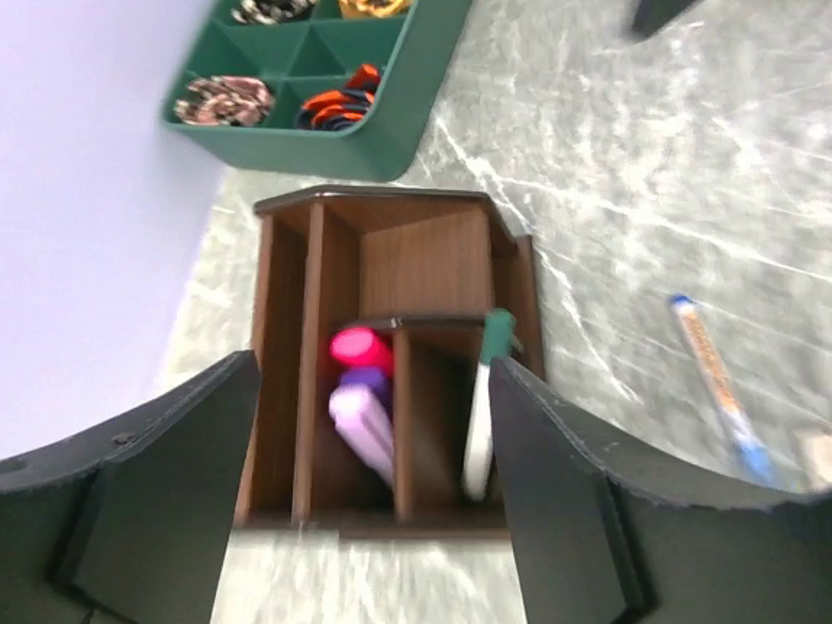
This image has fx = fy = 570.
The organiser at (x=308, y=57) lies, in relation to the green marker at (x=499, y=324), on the left side of it in the image.
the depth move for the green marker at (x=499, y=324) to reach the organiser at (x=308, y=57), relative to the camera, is farther
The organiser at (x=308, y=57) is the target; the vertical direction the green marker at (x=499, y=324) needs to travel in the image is up.
